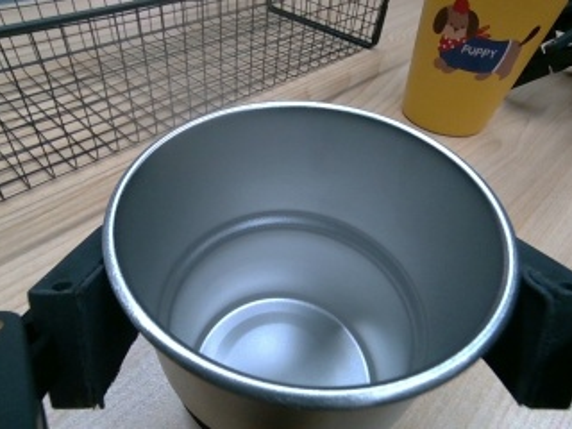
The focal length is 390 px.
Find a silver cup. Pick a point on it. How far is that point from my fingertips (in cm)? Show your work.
Where the fingertips would meet: at (288, 240), depth: about 11.4 cm
Silver cup: at (306, 269), depth: about 12.3 cm
Ahead = object depth - fingertip depth = 12.3 - 11.4 = 0.9 cm
Right of the fingertips: about 0.6 cm
Down from the fingertips: about 1.0 cm
Straight-line distance = sqrt(ahead^2 + right^2 + down^2) = sqrt(0.9^2 + 0.6^2 + 1.0^2) = 1.5 cm
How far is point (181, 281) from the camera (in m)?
0.10
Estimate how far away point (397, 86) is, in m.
0.31
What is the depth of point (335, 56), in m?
0.35
